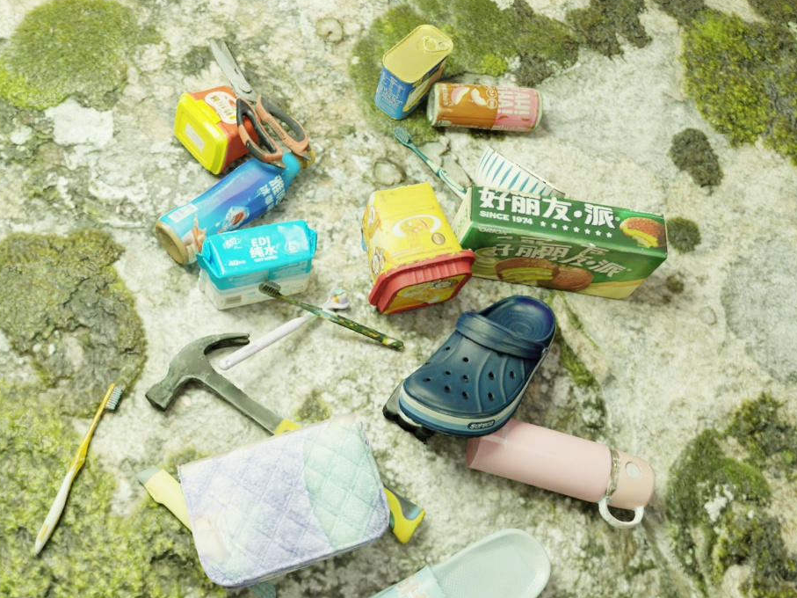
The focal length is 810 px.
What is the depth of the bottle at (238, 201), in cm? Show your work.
Opposite edges: (165, 249), (303, 158)
True span across the view ≈ 20.1 cm
Span in pixels = √((303 - 165)² + (249 - 158)²) = 165 px
Depth = focal length × true span / span in pixels = 810 × 20.1 / 165 = 98.7 cm
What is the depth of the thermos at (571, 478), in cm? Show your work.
Opposite edges: (468, 440), (643, 512)
True span across the view ≈ 20.8 cm
Span in pixels = √((643 - 468)² + (512 - 440)²) = 189 px
Depth = focal length × true span / span in pixels = 810 × 20.8 / 189 = 89.1 cm
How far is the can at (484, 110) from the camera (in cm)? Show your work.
Opposite edges: (427, 103), (542, 111)
True span across the view ≈ 15.5 cm
Span in pixels = √((542 - 427)² + (111 - 103)²) = 115 px
Depth = focal length × true span / span in pixels = 810 × 15.5 / 115 = 109.2 cm
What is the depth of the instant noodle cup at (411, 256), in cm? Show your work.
Opposite edges: (419, 183), (418, 307)
True span across the view ≈ 14.6 cm
Span in pixels = √((419 - 418)² + (307 - 183)²) = 124 px
Depth = focal length × true span / span in pixels = 810 × 14.6 / 124 = 95.4 cm
